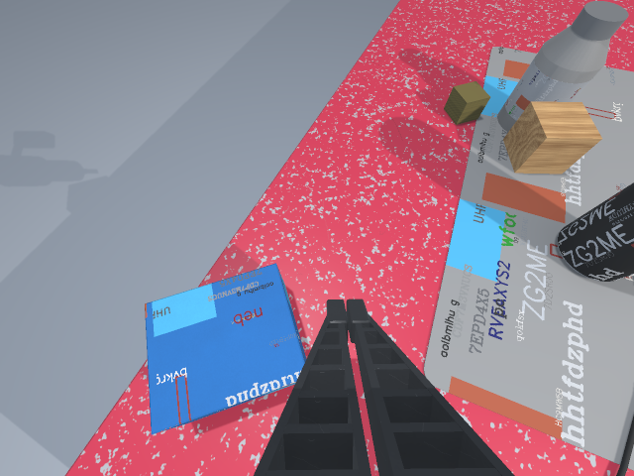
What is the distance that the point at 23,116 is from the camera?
1.37 m

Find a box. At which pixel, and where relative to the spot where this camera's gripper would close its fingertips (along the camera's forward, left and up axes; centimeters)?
(220,347), offset (5.0, 6.7, -3.5)

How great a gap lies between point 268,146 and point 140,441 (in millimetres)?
1193

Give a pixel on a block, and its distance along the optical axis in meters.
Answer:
[466, 102], 0.284 meters

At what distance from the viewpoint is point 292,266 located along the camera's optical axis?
238 millimetres

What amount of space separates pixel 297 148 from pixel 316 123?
4.1cm

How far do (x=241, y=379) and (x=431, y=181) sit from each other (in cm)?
23.5

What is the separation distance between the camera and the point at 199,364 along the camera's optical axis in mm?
160

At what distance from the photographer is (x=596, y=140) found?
0.24 metres

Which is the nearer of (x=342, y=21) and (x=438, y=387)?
(x=438, y=387)

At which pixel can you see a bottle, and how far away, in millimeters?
(566, 60), 233 millimeters

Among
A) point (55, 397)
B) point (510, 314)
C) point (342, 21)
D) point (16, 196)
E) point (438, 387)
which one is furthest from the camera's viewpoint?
point (342, 21)

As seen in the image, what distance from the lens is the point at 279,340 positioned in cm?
16.4

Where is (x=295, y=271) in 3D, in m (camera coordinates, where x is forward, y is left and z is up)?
(0.236, 0.018, -0.028)

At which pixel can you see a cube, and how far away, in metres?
(550, 137), 0.236 metres

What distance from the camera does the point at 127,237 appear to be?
1.05 meters

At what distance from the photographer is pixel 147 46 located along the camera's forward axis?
161.2 cm

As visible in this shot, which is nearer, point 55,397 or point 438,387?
point 438,387

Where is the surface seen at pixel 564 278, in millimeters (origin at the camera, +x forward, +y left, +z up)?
(228, -199, -32)

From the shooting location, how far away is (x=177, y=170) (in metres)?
1.20

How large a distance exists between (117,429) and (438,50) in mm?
509
